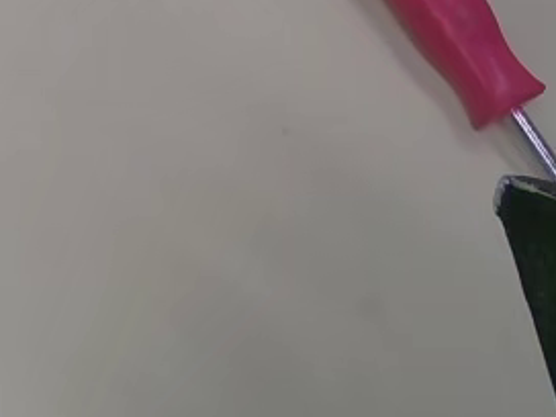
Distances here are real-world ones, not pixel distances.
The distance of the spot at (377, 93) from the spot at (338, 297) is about 61 millimetres.
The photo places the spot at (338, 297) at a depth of 224 millimetres.
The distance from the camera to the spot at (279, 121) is 235 millimetres.
